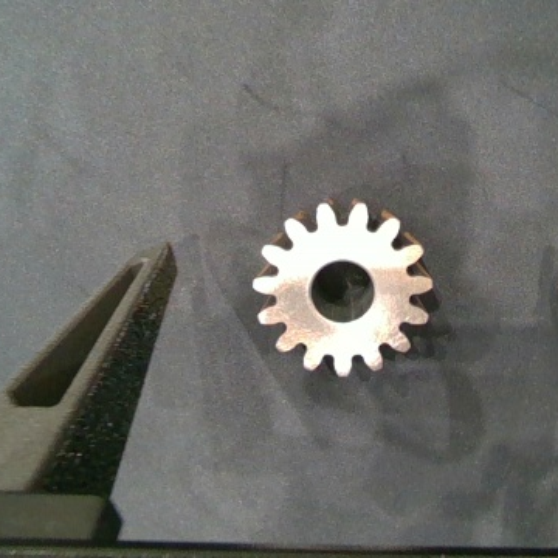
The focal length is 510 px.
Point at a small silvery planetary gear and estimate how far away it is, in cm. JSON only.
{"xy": [343, 279], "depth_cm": 13.9}
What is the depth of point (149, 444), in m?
0.156
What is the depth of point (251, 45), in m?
0.132
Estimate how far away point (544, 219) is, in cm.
13.8
